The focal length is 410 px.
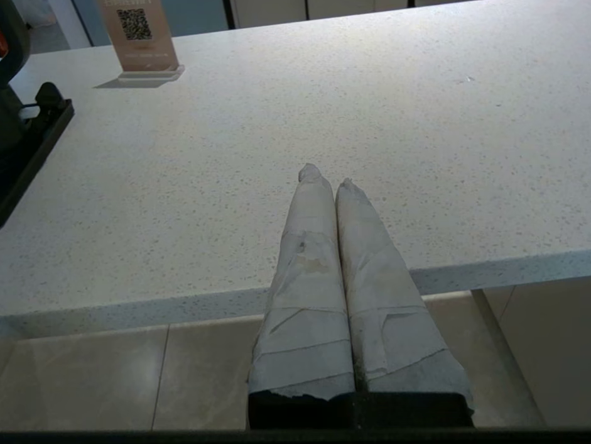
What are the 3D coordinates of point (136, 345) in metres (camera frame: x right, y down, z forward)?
(-0.511, 0.398, 1.304)

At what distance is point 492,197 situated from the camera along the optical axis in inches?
14.54

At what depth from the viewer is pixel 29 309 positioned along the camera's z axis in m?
0.332

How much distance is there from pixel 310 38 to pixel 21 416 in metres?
1.303

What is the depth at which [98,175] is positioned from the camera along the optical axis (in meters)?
0.456

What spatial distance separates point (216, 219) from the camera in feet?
1.258

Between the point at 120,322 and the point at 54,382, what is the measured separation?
115.4 centimetres

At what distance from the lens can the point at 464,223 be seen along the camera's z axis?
35.0 cm

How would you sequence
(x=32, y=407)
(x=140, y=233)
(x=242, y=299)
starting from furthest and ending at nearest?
(x=32, y=407) → (x=140, y=233) → (x=242, y=299)

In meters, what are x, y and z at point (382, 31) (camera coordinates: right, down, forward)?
(0.145, -0.316, 0.668)

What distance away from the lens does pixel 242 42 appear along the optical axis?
0.694 meters

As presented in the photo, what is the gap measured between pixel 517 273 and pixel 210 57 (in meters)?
0.556

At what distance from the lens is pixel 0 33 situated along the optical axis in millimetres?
423

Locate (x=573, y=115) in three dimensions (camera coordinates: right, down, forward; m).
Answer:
(0.313, -0.120, 0.449)

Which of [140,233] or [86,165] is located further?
[86,165]

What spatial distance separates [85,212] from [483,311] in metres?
1.191

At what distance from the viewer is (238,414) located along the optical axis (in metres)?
1.126

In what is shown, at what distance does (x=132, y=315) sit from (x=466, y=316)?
1148 millimetres

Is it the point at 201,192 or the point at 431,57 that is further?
the point at 431,57

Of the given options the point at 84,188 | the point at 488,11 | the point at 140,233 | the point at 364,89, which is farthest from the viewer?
the point at 488,11

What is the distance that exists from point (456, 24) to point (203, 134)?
46.5cm

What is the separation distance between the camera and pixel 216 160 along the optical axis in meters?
0.452

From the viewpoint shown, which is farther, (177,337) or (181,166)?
(177,337)
